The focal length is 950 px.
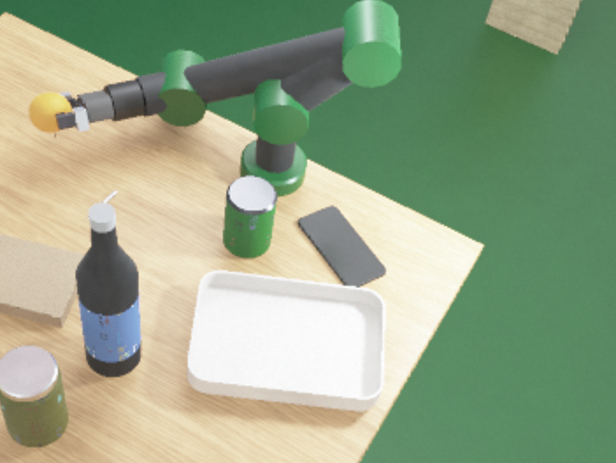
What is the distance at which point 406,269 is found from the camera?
147.4cm

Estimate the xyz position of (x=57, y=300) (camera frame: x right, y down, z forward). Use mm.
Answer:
(-350, 97, 1328)

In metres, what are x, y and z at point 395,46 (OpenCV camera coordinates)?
(0.118, -0.249, 1.318)

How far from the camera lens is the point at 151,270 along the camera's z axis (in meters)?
1.412

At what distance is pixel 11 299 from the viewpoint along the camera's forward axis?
1.320m

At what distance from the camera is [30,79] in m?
1.634

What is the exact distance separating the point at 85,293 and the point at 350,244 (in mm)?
472

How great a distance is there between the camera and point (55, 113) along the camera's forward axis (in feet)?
4.721

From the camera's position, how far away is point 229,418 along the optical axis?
1272 millimetres

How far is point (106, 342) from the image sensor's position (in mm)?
1223

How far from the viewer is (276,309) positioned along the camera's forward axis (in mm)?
1392

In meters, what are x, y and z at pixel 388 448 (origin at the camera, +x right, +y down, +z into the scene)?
(0.194, 0.519, 2.256)

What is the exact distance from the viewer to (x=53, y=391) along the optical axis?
1.138 metres

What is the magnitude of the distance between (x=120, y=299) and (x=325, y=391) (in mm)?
329

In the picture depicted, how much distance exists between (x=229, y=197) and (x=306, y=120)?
162mm
